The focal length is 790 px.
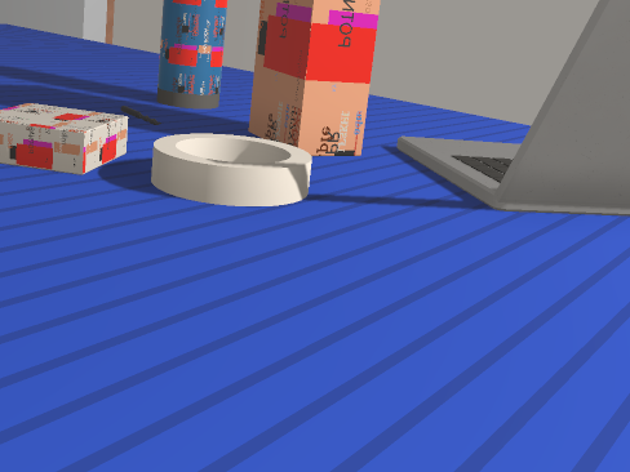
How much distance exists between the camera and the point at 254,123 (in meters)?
0.711

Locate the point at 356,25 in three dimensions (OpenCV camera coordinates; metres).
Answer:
(0.034, -0.171, 0.632)

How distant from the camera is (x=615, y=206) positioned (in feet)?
1.844

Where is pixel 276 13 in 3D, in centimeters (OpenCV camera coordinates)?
(-3.2, -18.9, 66.3)

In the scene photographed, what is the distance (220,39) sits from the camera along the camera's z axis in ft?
2.667

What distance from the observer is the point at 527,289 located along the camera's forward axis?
39.6 centimetres

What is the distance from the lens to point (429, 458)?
9.54 inches

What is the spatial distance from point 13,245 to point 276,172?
0.166 meters

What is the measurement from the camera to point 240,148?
1.844 ft

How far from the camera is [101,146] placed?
1.753 feet

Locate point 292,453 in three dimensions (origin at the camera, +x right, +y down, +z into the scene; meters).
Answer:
(-0.007, 0.063, 0.237)

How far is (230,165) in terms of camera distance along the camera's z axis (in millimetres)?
478

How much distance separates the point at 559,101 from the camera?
473 mm
